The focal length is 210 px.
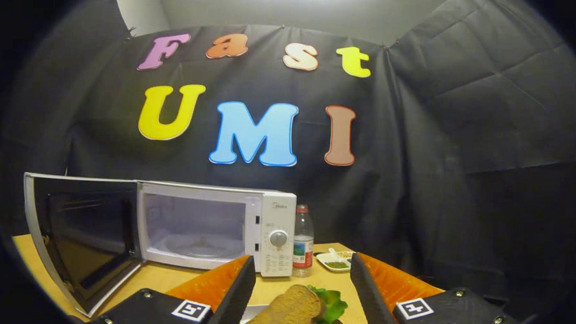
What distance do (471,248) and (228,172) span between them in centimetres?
94.4

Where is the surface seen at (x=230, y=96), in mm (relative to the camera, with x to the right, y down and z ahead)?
(-256, -328, 855)

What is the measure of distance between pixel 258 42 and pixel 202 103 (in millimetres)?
532

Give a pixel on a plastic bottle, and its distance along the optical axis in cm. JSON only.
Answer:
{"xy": [303, 240], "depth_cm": 46.8}

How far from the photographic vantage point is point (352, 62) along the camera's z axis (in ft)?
3.384

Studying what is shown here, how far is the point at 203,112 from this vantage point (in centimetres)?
81.8

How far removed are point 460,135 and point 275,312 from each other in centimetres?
82.4

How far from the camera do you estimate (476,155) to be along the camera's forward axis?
0.495 meters

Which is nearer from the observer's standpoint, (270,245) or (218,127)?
(270,245)

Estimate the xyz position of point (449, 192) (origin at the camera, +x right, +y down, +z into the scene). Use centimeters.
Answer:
(58.6, 11.8, 58.8)

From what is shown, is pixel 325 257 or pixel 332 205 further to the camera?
pixel 332 205

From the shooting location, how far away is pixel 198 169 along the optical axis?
771 mm

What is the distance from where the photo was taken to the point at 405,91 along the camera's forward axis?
91.3 centimetres

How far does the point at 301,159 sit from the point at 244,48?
757mm

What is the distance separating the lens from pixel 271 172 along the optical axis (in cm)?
81.2

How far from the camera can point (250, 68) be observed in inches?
35.94

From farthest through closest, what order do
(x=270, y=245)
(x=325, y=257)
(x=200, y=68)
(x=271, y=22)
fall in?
(x=271, y=22) > (x=200, y=68) > (x=325, y=257) > (x=270, y=245)

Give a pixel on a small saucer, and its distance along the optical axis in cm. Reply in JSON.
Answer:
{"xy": [336, 262], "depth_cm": 52.4}

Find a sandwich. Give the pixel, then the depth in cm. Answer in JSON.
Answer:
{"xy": [292, 323], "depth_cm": 15.1}

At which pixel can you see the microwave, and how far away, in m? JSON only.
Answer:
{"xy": [216, 230], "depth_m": 0.472}

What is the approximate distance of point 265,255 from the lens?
43.1cm
